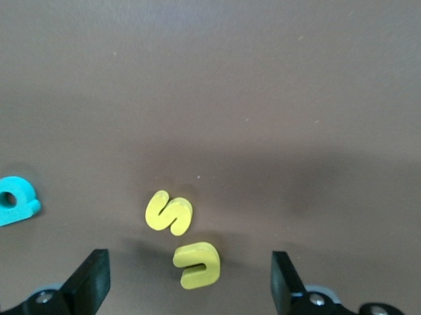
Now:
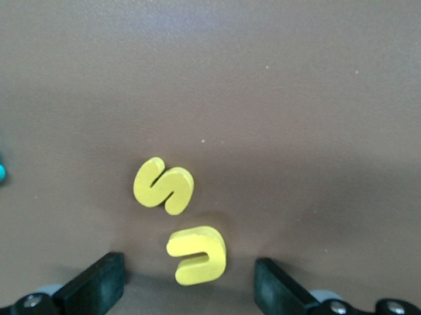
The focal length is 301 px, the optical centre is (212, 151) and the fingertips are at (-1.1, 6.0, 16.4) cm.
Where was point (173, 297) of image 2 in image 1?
[179, 298]
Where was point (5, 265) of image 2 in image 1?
[42, 278]
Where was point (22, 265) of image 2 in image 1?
[56, 277]
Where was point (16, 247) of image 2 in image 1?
[51, 263]
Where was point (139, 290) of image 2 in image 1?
[151, 294]
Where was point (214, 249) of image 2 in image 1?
[210, 261]
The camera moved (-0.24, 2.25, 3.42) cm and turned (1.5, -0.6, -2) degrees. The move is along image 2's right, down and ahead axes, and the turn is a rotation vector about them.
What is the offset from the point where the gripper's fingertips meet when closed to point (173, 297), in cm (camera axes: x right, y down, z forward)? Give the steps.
Match in image 1: (179, 298)
Lens distortion: small
Corrected for the turn = (179, 298) rotated by (-1.5, 0.6, 2) degrees = (176, 306)
Parallax in y = 306 - 297 = 9 px, too small to triangulate
Depth by eye ≈ 14.4 cm
Right of the camera = (x - centre x) * depth / focal length = (173 - 212) * 14.4 / 301 = -1.9 cm
Down from the camera = (y - centre y) * depth / focal length = (297 - 151) * 14.4 / 301 = 7.0 cm
Offset = (right, down, depth) - fingertips = (-1.9, 7.0, 14.4) - (-1.1, 6.0, 16.4) = (-0.8, 1.0, -2.0) cm
Between the fingers? yes
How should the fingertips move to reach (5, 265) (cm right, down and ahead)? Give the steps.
Match in image 1: (42, 278)
Lens distortion: small
Corrected for the turn = (42, 278) rotated by (-1.5, 0.6, 2) degrees = (40, 281)
Parallax in x = 40 - 5 = 35 px
Pixels from centre = 40 - 212 = -172 px
Depth = (focal length * move right - pixels from centre * move ahead) / parallax = (301 * (-0.24) - (-172) * 3.42) / 35 = (-72.24 - (-588.24)) / 35 = 516 / 35 = 14.7 cm
Right of the camera ≈ -10.3 cm
Down from the camera ≈ 5.6 cm
Offset = (right, down, depth) - fingertips = (-10.3, 5.6, 14.7) - (-1.1, 6.0, 16.4) = (-9.2, -0.4, -1.7) cm
Between the fingers? no
